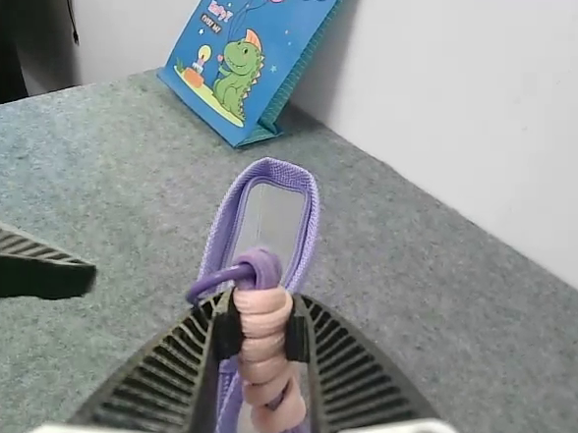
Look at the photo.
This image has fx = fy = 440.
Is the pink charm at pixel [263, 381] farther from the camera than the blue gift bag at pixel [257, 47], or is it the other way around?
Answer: The blue gift bag
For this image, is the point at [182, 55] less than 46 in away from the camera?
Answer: Yes
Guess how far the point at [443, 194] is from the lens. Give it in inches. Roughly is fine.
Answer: 22 in
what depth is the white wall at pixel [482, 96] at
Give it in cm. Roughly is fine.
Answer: 47 cm
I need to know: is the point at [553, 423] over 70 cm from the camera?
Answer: No
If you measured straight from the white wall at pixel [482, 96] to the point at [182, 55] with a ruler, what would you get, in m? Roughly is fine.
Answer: 0.40 m
